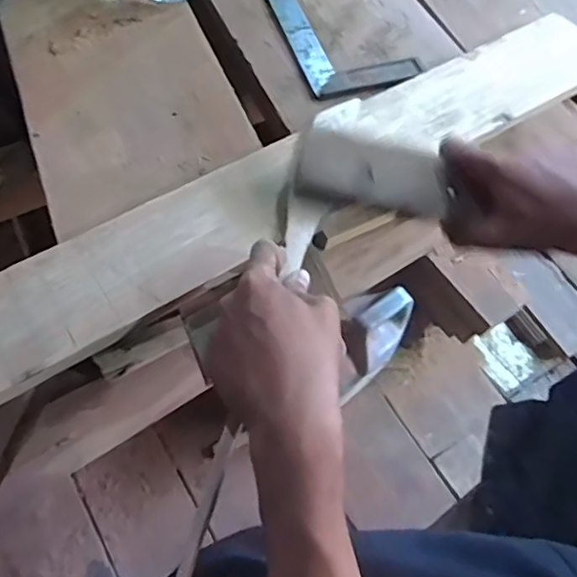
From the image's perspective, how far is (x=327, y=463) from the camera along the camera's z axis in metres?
0.325

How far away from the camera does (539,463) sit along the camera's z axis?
552mm

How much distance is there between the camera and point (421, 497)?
1.065 meters

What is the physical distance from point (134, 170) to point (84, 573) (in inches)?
29.85

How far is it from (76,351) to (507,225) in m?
0.309

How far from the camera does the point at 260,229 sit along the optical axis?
1.453ft

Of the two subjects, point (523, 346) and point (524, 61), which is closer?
point (524, 61)

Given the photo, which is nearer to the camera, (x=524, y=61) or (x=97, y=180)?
(x=97, y=180)

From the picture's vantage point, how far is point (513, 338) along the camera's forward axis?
1.202 metres

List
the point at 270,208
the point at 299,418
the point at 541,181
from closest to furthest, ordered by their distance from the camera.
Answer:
the point at 299,418
the point at 541,181
the point at 270,208

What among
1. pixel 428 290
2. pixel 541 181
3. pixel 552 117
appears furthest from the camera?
pixel 428 290

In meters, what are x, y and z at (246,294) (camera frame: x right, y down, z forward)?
(-0.027, 0.002, 0.363)

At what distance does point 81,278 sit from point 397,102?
31.3 cm

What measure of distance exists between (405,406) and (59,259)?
0.843 metres

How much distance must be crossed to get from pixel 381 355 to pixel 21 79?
0.637 meters

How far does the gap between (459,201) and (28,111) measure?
1.234 feet

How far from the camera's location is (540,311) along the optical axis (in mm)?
1166

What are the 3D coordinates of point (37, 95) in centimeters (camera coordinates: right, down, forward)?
(-23.1, -17.6, 49.7)

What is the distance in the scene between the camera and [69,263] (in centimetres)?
41.2

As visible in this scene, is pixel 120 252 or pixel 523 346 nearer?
pixel 120 252

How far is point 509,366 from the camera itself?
1188mm

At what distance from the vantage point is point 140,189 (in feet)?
1.535

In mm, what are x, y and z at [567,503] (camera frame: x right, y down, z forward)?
(223, 169, 519)
